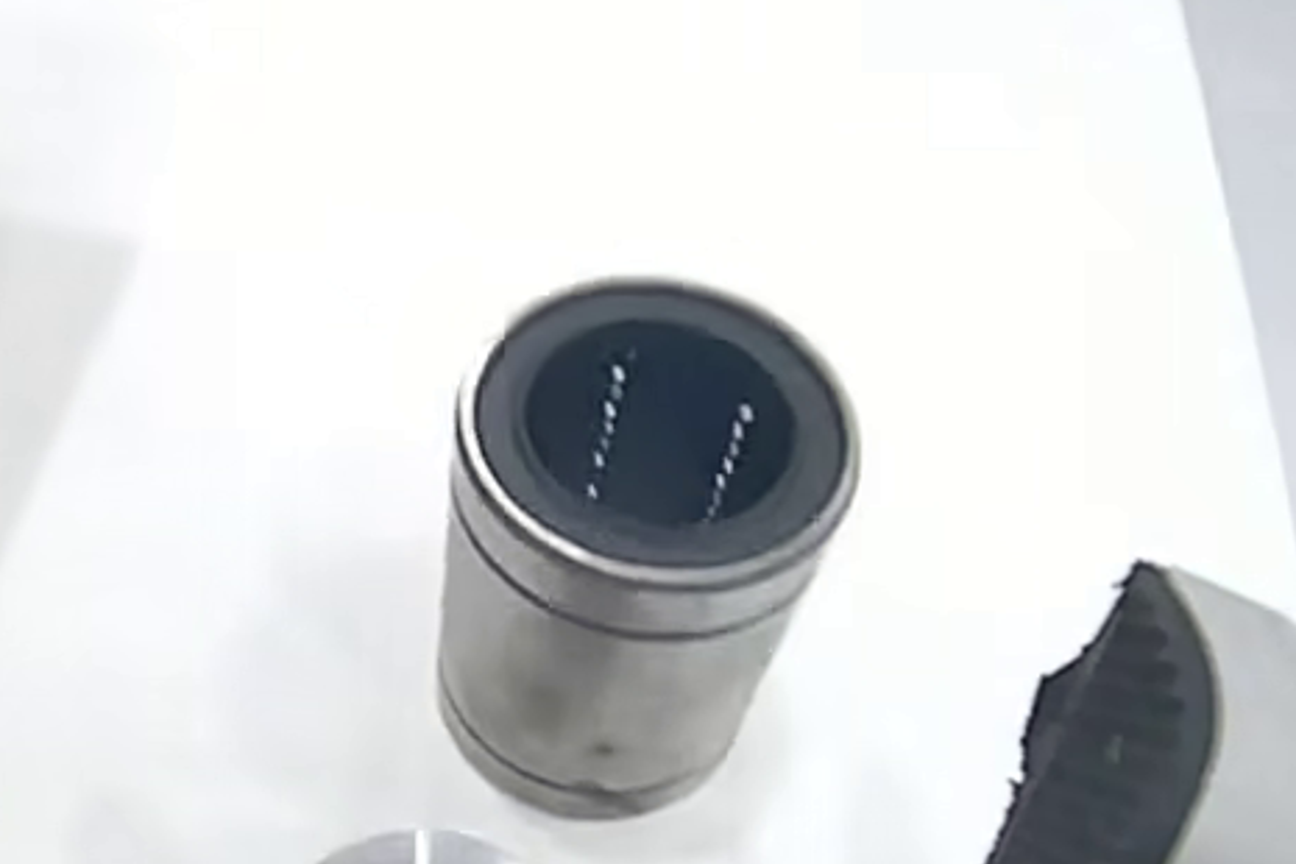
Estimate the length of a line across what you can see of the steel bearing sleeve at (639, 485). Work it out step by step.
Actual size ≈ 8.0 cm
Edge pixels: (495, 781), (732, 295)
Size in the image = √((732 − 495)² + (781 − 295)²) = 541 px
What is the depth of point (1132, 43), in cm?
32.4
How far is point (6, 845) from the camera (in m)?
0.21
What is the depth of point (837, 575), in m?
0.24
